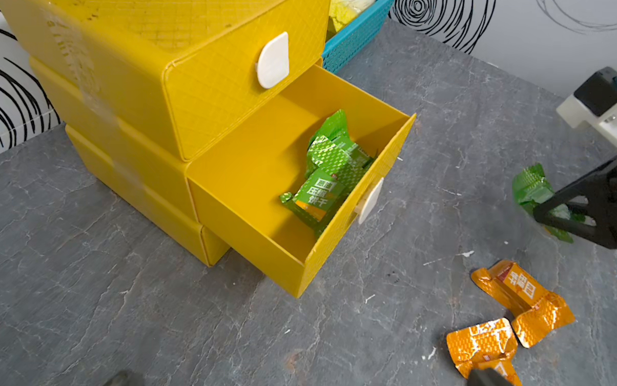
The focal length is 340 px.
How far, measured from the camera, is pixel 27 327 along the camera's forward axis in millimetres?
313

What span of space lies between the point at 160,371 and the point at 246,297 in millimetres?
96

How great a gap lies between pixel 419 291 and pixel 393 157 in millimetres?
144

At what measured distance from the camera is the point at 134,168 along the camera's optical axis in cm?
30.9

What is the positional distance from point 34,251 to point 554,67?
85.9cm

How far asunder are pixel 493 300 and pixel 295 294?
0.239 metres

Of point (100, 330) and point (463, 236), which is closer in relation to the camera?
point (100, 330)

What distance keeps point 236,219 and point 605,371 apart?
38.5 centimetres

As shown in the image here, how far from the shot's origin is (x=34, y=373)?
11.50 inches

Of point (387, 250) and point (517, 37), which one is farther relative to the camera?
point (517, 37)

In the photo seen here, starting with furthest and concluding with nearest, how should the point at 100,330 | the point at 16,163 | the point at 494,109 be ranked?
the point at 494,109 > the point at 16,163 > the point at 100,330

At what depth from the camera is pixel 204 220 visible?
0.290 meters

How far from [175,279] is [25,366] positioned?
0.135 m

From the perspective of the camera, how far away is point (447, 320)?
35.7 centimetres

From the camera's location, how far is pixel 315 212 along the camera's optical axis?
29.9 centimetres

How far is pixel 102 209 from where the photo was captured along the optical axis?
1.288ft

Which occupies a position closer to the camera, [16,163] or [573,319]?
[573,319]

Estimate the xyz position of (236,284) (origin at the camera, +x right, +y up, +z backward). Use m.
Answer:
(-0.075, -0.089, -0.356)

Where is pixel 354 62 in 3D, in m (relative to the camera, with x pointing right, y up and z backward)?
(0.083, 0.223, -0.625)

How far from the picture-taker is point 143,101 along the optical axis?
22.1cm

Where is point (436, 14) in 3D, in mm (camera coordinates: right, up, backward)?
(273, 358, -736)

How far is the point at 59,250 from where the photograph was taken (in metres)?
0.359

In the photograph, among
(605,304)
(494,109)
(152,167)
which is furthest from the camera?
(494,109)
